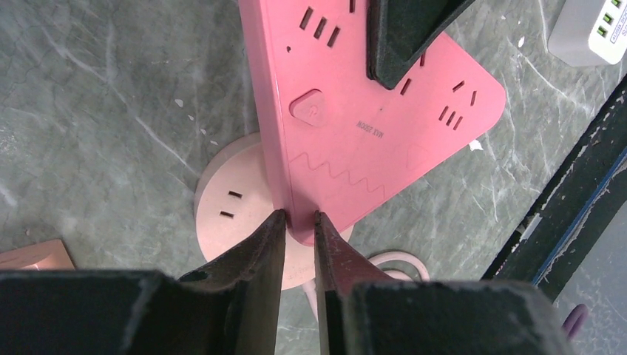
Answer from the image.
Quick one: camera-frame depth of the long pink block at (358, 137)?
14.1 cm
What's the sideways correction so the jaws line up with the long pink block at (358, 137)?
2.6 cm to the right
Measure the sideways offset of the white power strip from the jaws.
21.3 cm to the right
